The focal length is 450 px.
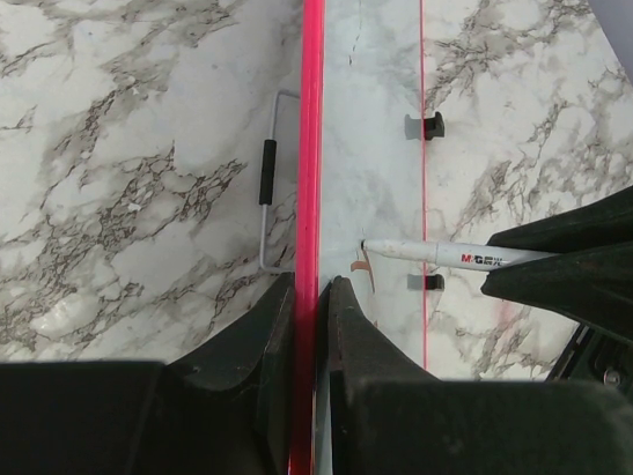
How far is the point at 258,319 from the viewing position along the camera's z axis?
0.346 ft

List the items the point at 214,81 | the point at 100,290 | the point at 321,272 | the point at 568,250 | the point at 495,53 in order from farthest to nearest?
the point at 495,53
the point at 214,81
the point at 100,290
the point at 568,250
the point at 321,272

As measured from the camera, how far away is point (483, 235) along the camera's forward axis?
47.1 centimetres

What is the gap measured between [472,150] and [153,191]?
12.82 inches

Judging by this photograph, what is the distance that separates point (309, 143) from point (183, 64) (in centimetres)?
26.5

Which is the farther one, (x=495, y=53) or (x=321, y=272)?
(x=495, y=53)

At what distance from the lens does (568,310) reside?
6.66 inches

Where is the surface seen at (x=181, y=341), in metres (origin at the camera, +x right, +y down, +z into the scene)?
(-0.097, 0.075, 0.329)

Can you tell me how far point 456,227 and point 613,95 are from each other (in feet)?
1.188

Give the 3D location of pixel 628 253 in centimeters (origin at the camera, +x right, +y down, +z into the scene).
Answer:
(9.8, 0.5, 13.8)

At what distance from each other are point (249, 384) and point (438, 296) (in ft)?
1.283

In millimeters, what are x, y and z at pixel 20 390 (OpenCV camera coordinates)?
(-22, 11, 34)

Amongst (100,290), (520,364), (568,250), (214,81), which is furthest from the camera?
(520,364)

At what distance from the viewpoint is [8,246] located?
29.0 centimetres

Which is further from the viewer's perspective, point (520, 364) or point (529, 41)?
point (529, 41)

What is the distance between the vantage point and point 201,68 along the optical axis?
35.7 centimetres

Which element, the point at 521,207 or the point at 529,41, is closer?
the point at 521,207

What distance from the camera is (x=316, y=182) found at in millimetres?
130

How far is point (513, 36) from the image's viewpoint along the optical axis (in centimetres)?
52.8

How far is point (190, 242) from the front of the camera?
0.340 m

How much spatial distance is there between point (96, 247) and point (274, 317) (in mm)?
248

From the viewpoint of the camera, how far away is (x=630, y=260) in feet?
0.453
